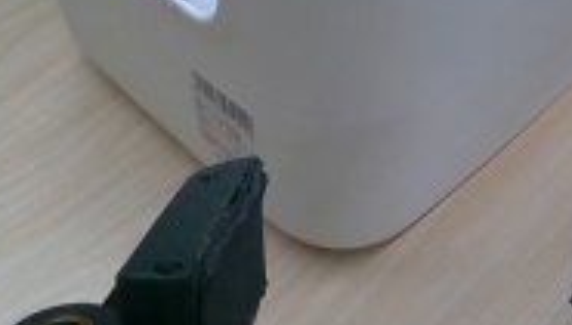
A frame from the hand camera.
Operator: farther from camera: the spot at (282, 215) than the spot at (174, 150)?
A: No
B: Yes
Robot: A: No
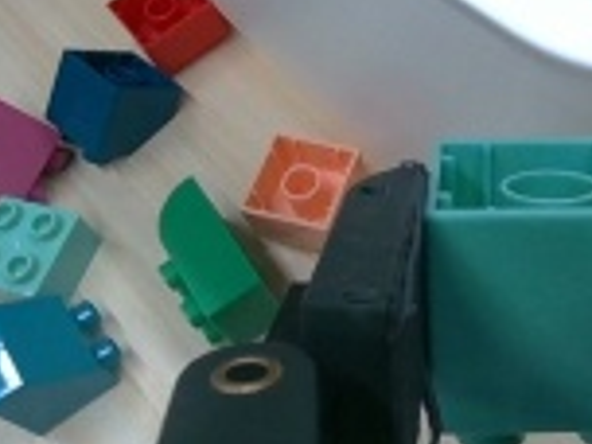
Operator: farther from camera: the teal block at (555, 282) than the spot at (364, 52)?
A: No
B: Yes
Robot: A: No
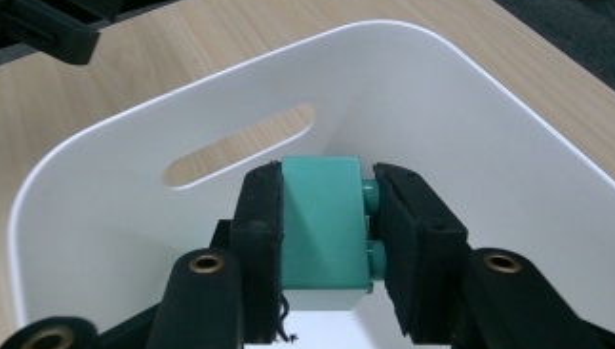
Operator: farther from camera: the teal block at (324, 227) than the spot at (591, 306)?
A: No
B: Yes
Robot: A: No
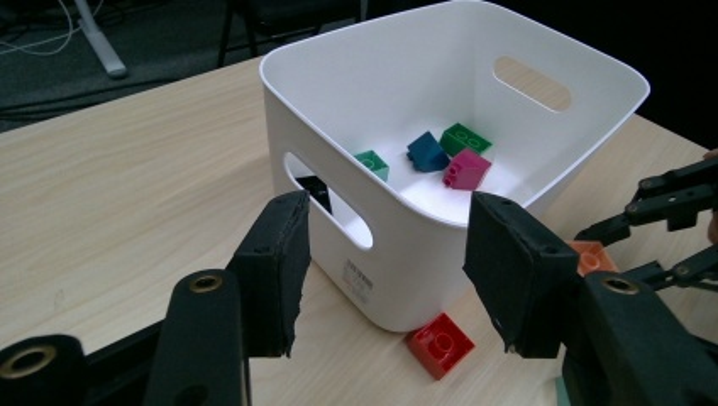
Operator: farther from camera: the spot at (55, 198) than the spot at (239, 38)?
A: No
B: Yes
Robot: A: No
